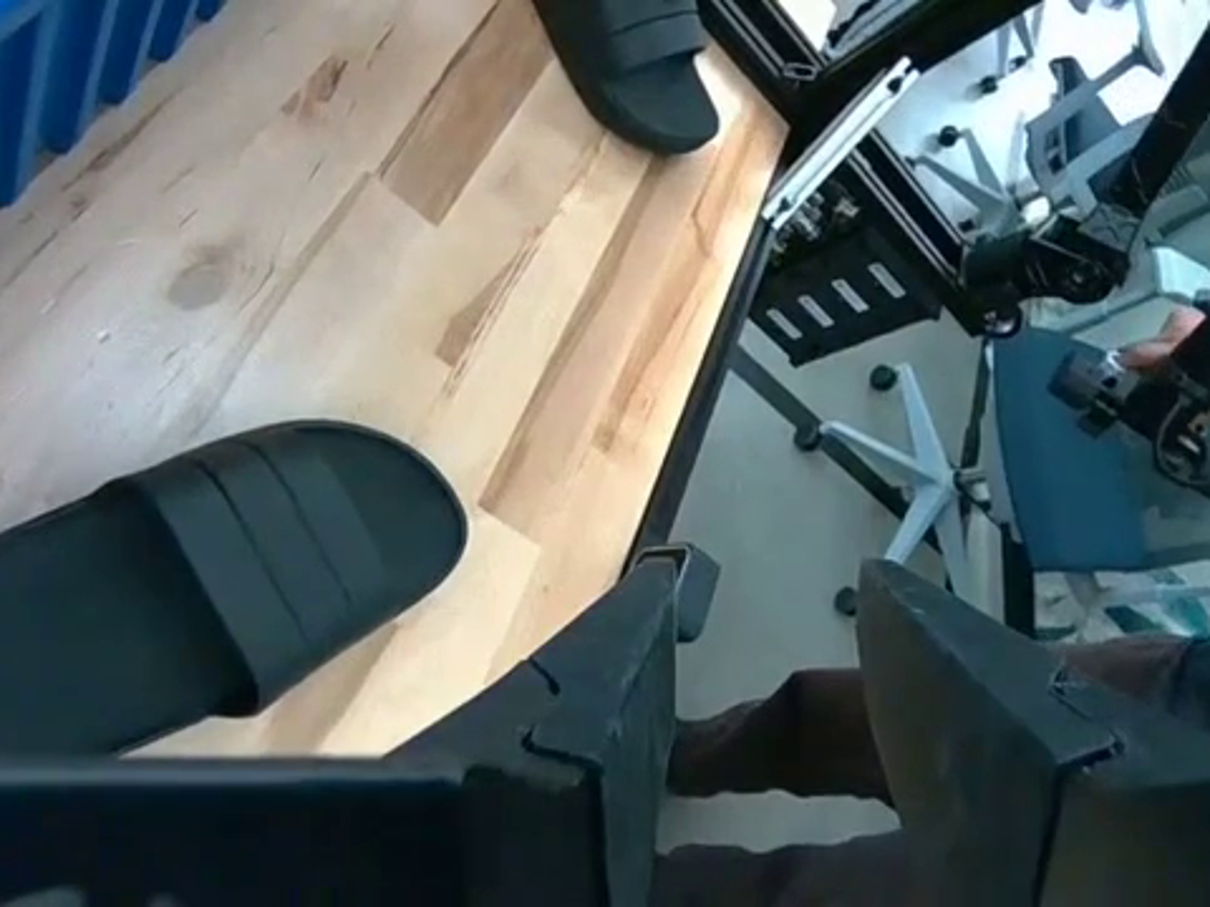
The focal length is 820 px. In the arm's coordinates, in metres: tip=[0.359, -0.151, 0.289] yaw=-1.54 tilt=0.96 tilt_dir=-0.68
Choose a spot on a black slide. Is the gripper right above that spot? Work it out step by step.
Black slide: pixel (134, 618)
Going straight down, the gripper lands at: (266, 678)
Error right in the image ≈ -0.037 m
Error up in the image ≈ 0.020 m
Image right, in the arm's axes = (cos(yaw), sin(yaw)) = (cos(-1.54), sin(-1.54)) = (0.031, -1.000)
Image up, in the arm's axes = (-sin(yaw), cos(yaw)) = (1.000, 0.031)
Move = error right · image right + error up · image up = -0.037 · (0.031, -1.000) + 0.020 · (1.000, 0.031) = (0.019, 0.038) m
New position = tip + move = (0.359, -0.151) + (0.019, 0.038) = (0.378, -0.113) m
Length of the move = √(0.019² + 0.038²) = 0.042 m
Lined up (within 0.02 m)? 0.042 ≥ 0.02, so no
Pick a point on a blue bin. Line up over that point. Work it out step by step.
Blue bin: pixel (39, 59)
Going straight down, the gripper lands at: (266, 678)
Error right in the image ≈ -0.098 m
Error up in the image ≈ 0.158 m
Image right, in the arm's axes = (cos(yaw), sin(yaw)) = (cos(-1.54), sin(-1.54)) = (0.031, -1.000)
Image up, in the arm's axes = (-sin(yaw), cos(yaw)) = (1.000, 0.031)
Move = error right · image right + error up · image up = -0.098 · (0.031, -1.000) + 0.158 · (1.000, 0.031) = (0.155, 0.103) m
New position = tip + move = (0.359, -0.151) + (0.155, 0.103) = (0.514, -0.048) m
Length of the move = √(0.155² + 0.103²) = 0.186 m
Lined up already (within 0.02 m)? 0.186 ≥ 0.02, so no
